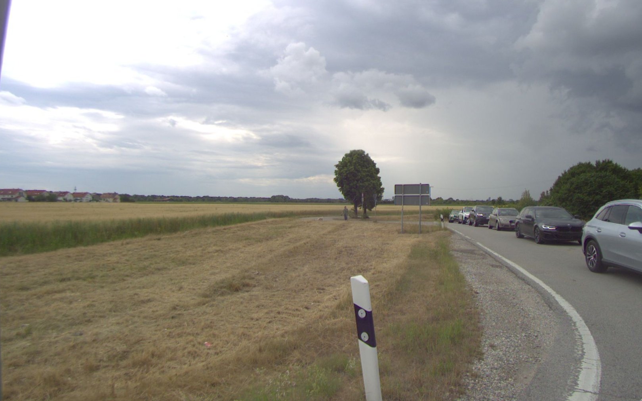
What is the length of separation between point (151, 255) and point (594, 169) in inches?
2266

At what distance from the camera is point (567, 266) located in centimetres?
922

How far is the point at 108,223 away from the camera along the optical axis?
60.0ft

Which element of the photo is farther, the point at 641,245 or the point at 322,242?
the point at 322,242

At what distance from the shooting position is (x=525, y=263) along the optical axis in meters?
10.1

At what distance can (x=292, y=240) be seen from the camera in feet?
59.6

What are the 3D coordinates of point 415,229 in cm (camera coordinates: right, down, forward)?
(565, 168, 2328)

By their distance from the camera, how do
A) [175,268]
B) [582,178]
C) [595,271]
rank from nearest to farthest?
[595,271]
[175,268]
[582,178]

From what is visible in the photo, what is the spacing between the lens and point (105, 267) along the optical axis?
10317 millimetres

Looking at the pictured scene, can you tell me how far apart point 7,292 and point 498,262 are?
10.9 m

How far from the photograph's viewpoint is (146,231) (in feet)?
69.0

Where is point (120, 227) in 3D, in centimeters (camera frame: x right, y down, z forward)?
(-949, 122, 1905)

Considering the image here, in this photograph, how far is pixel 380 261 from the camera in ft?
36.7

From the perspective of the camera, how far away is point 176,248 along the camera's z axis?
14082 mm

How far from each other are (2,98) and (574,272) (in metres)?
9.89

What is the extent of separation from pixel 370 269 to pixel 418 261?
184cm

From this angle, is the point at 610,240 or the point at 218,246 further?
the point at 218,246

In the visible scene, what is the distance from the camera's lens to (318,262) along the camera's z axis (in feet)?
36.1

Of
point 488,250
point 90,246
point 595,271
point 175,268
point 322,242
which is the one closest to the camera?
point 595,271

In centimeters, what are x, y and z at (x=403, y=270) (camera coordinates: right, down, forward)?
(190, 156, 898)

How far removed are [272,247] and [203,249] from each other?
243cm

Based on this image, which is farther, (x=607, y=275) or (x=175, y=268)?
(x=175, y=268)

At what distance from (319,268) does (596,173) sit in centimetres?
4738
